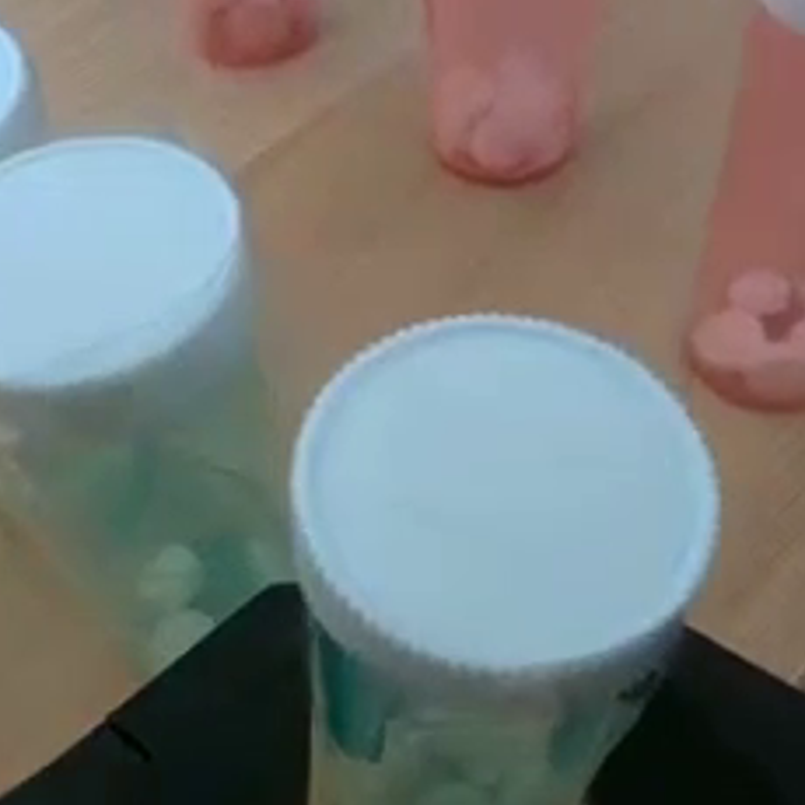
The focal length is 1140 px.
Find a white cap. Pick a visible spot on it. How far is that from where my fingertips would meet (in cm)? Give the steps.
Where the fingertips would meet: at (444, 649), depth ≈ 11.0 cm
White cap: at (505, 495), depth ≈ 7.1 cm
Ahead = object depth − fingertip depth = 7.1 − 11.0 = -3.9 cm
Right of the fingertips ≈ 0.0 cm
Down from the fingertips ≈ -1.6 cm
Total distance = √(ahead² + right² + down²) = √((-3.9)² + 0.0² + (-1.6)²) = 4.2 cm
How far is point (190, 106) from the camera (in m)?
0.19
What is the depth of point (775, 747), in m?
0.07
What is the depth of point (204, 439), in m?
0.09
